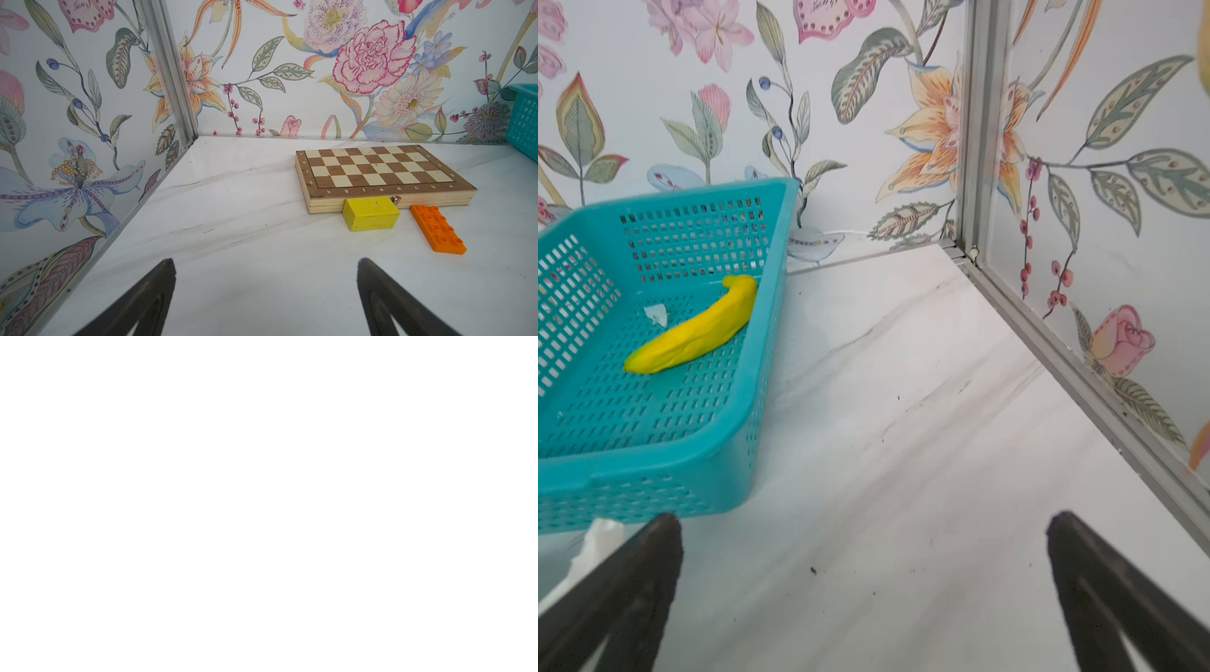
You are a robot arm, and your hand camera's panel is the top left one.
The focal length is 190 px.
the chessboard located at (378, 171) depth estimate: 30.5 centimeters
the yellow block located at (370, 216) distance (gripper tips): 19.9 centimeters
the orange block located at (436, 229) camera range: 23.8 centimeters
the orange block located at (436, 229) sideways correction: 21.8 centimeters to the right
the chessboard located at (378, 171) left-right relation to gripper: right
